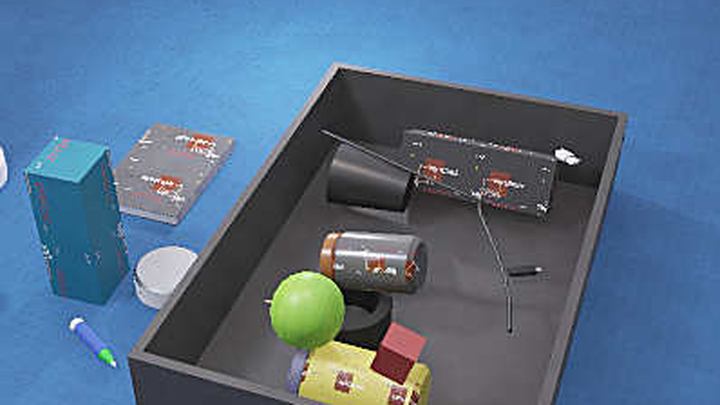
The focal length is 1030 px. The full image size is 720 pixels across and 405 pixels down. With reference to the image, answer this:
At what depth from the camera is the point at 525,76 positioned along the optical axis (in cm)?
165.2

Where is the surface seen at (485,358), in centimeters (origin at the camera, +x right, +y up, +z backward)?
(14.1, -17.6, -116.6)

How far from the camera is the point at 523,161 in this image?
131.6 centimetres

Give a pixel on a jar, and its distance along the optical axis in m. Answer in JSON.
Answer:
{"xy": [359, 384], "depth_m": 1.028}

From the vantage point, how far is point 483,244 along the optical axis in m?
1.32

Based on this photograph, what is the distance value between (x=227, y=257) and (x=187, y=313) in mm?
103

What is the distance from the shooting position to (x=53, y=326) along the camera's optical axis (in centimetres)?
119.9

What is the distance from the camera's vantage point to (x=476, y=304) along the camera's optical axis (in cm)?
123.6

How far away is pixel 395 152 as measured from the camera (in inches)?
58.31

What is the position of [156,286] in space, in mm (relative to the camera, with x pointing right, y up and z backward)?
(-240, -99, -1205)

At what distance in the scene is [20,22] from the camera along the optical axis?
178.8 centimetres

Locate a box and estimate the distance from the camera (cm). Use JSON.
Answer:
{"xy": [482, 170], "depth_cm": 133.2}

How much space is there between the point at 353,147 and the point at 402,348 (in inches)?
15.43

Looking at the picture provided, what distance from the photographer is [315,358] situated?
104.7 cm
